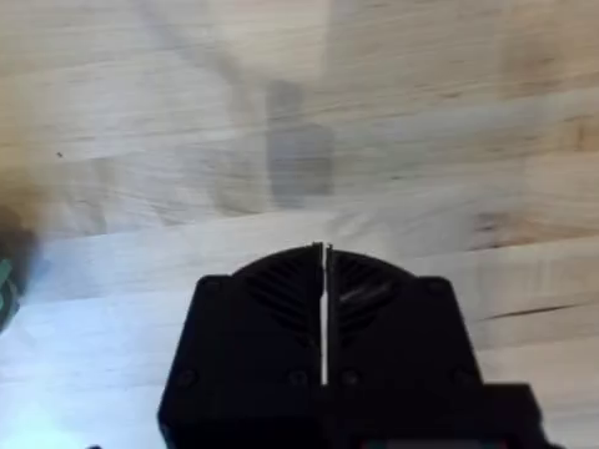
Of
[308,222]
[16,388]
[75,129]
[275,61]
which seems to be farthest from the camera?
[16,388]

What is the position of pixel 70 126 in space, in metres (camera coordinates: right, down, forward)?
(-0.110, -0.047, 0.224)

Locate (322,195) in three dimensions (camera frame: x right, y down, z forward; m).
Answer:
(0.013, -0.016, 0.245)

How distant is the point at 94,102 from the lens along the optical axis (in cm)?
21.7

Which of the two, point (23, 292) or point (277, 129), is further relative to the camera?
point (23, 292)

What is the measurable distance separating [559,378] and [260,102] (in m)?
0.302

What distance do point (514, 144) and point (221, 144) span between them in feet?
0.484

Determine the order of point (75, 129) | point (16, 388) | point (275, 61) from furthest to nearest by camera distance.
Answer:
point (16, 388), point (75, 129), point (275, 61)

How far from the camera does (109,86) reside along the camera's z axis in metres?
0.213

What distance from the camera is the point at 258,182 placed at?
0.241 meters

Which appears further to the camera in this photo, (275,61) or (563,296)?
(563,296)

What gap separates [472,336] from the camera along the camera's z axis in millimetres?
309

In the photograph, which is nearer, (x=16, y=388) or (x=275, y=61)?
(x=275, y=61)

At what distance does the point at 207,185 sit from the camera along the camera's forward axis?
242 mm

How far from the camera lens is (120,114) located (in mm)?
220

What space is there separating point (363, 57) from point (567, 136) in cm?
11.2

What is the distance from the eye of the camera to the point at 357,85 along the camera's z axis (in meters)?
0.210

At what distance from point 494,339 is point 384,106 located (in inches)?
7.55

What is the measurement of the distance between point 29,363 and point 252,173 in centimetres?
22.3

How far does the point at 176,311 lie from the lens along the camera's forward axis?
29.6 centimetres

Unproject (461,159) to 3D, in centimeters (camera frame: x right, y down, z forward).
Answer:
(8.3, -3.4, 23.1)

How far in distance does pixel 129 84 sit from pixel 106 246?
0.099 metres

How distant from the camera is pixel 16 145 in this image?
0.756ft
